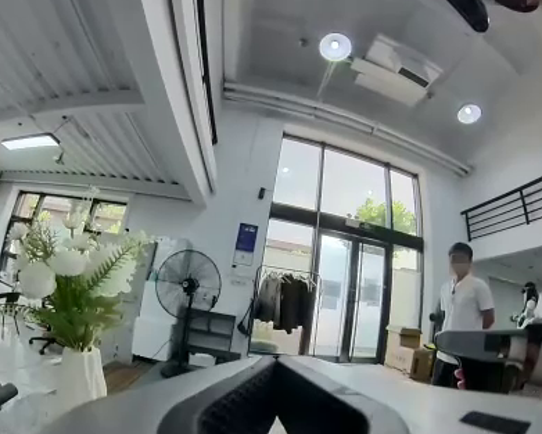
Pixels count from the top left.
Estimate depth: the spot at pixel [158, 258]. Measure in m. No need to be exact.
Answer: 2.77 meters
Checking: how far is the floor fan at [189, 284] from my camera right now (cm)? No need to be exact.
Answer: 221 centimeters
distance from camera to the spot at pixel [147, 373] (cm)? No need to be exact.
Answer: 167 centimeters
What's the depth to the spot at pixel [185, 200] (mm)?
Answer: 3441 millimeters
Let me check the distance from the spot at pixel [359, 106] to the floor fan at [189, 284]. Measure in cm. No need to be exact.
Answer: 505 centimeters
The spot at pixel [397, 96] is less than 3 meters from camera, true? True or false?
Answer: false
